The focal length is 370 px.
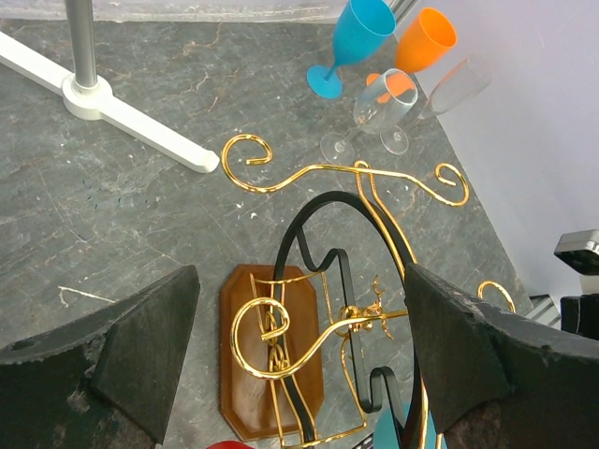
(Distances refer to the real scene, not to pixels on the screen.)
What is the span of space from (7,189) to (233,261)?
27.4 cm

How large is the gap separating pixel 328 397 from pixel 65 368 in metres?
0.484

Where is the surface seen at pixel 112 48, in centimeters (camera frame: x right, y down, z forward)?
(-28.1, -25.7, 52.7)

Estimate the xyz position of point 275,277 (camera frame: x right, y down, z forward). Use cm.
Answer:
(-3.8, 6.9, 47.2)

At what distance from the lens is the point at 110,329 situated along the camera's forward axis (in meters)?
0.084

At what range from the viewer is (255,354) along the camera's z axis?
18.08 inches

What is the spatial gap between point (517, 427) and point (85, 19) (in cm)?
46.5

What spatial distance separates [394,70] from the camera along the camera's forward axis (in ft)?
1.633

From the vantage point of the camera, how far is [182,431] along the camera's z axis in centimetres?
41.2

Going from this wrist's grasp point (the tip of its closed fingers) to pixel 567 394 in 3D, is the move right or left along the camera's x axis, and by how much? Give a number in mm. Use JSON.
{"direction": "right", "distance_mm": 44}

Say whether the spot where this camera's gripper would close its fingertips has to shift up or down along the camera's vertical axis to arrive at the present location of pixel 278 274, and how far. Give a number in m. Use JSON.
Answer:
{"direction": "down", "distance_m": 0.046}

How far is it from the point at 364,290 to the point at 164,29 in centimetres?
52.2

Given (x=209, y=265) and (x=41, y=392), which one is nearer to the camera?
(x=41, y=392)

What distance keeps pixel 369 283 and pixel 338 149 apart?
241 mm

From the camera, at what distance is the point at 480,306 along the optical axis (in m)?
0.098

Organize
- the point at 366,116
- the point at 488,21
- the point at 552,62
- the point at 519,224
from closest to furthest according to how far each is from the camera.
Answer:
the point at 366,116, the point at 552,62, the point at 488,21, the point at 519,224

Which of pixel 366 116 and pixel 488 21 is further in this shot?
pixel 488 21

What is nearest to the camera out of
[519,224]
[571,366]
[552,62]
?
[571,366]

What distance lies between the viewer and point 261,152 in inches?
22.79

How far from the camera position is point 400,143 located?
72.4 centimetres

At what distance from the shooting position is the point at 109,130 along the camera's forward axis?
1.597 ft

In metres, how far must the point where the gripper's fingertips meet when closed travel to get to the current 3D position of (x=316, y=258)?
0.412

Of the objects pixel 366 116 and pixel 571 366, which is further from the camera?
pixel 366 116

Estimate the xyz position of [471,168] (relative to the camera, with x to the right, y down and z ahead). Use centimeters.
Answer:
(37.7, -12.5, 82.5)

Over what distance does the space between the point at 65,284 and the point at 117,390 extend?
39.8cm

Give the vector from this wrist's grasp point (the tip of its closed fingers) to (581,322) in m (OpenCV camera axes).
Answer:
(0.251, 0.069, 0.175)

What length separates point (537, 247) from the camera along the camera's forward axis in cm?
75.6
